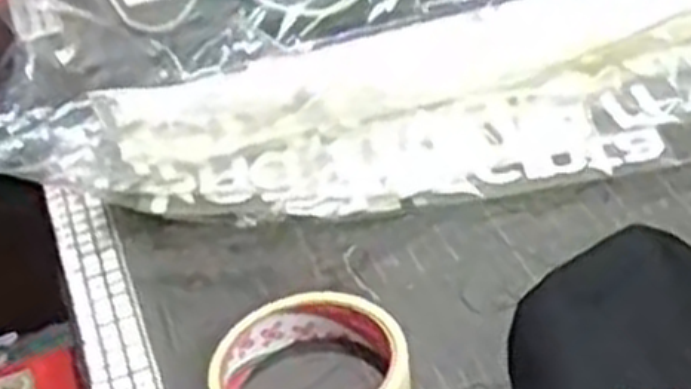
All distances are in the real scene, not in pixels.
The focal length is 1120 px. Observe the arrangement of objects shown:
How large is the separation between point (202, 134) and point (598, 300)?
0.831 ft

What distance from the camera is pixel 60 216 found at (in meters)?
0.653

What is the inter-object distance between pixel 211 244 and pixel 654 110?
0.270 metres

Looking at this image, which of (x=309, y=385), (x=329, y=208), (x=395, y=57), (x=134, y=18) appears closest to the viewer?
(x=309, y=385)

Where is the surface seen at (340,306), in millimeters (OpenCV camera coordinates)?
(-2, 54, 549)

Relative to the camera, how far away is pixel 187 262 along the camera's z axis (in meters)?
0.628

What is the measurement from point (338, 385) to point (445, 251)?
0.099 metres

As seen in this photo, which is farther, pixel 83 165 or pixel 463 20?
pixel 463 20

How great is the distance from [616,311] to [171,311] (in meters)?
0.229

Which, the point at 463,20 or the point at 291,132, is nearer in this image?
the point at 291,132

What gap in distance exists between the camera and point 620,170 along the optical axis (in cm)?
63.3

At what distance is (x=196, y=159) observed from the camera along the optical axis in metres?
0.658

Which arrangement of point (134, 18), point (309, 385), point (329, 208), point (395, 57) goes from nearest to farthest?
point (309, 385)
point (329, 208)
point (395, 57)
point (134, 18)

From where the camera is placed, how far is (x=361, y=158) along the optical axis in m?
0.657

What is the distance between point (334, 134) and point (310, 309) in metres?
0.145

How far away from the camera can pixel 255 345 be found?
545mm

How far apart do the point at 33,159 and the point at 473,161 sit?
25.3 cm

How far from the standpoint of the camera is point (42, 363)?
23.52 inches

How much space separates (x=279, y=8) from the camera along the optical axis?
0.765m

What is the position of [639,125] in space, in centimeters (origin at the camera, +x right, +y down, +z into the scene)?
(17.4, -4.1, 65.4)

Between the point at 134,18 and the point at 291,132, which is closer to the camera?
the point at 291,132

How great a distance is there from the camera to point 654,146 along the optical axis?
0.642 m

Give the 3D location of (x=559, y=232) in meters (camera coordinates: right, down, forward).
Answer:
(0.116, 0.021, 0.604)
